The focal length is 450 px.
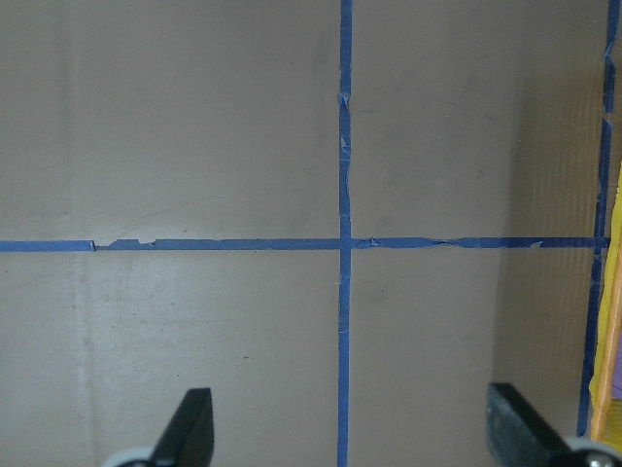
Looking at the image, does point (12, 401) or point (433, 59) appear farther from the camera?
point (12, 401)

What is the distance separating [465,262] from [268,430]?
0.247 m

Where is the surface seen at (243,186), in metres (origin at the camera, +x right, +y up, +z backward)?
(-0.066, 0.040, -0.404)

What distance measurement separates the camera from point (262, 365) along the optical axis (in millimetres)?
427

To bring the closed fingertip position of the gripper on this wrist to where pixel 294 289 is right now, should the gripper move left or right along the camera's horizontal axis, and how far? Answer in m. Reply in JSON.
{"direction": "left", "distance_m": 0.031}

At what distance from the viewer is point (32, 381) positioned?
42.6 cm

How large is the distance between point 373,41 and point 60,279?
1.164ft

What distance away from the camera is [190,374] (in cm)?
42.7

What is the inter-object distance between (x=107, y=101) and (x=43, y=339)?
0.229 m

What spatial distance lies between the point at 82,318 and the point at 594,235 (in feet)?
1.582

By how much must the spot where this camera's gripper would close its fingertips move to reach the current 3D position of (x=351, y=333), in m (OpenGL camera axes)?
(0.022, -0.037, -0.264)

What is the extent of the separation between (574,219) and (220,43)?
0.356 metres

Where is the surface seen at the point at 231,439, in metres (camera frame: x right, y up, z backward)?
(-0.083, -0.203, -0.436)

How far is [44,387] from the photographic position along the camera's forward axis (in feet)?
1.400

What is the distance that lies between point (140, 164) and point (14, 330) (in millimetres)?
199

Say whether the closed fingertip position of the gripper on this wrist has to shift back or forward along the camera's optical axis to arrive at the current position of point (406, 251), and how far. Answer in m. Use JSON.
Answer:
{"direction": "forward", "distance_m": 0.255}

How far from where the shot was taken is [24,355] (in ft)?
1.385

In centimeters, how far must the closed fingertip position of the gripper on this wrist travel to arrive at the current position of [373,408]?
29.9

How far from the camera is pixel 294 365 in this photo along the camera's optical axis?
0.427 metres

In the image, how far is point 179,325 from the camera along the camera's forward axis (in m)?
0.420

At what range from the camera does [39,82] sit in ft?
1.280

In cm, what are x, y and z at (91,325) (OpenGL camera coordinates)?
(-21.0, -8.9, -41.9)

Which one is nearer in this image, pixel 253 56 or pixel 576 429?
pixel 253 56

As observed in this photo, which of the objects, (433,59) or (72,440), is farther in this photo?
(72,440)

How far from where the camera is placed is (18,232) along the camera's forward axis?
407 mm
